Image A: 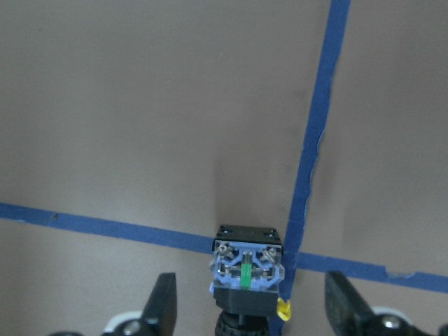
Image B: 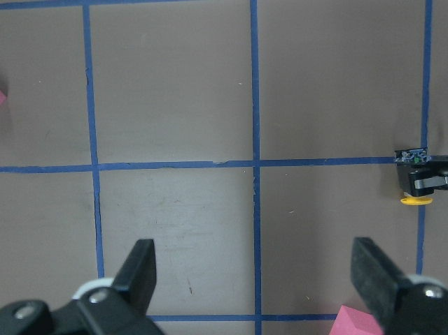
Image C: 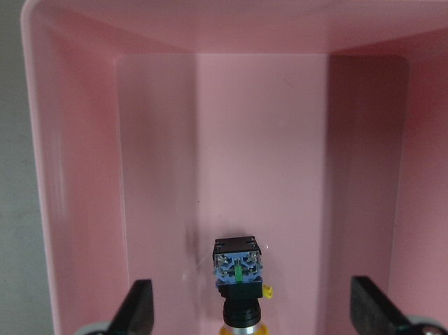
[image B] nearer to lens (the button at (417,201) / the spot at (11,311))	the spot at (11,311)
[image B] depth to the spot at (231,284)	496 millimeters
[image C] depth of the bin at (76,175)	178 millimeters
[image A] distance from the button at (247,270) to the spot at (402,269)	93 millimeters
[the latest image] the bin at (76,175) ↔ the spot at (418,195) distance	230 millimeters
